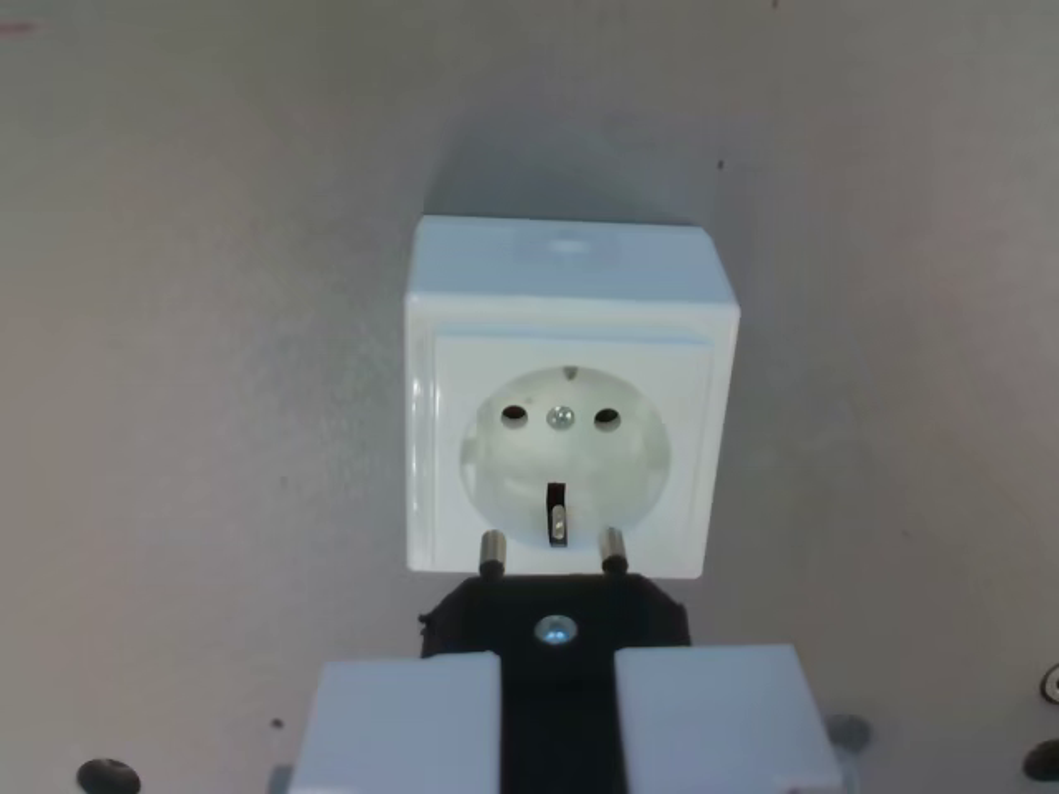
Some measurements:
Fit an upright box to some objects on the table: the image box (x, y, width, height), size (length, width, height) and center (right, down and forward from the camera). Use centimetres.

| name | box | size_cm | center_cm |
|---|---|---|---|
| white power socket | [405, 217, 335, 360] | [6.2, 6.1, 4.7] | [0.6, -0.2, 21.0] |

